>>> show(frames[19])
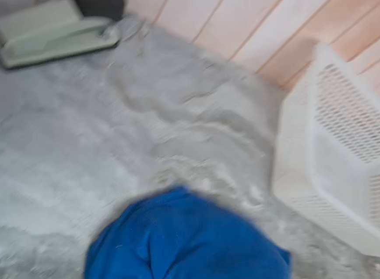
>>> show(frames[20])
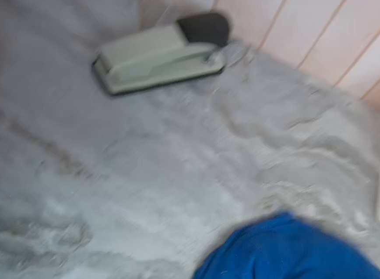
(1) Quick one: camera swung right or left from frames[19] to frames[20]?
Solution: left
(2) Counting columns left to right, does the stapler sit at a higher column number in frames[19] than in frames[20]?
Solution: no
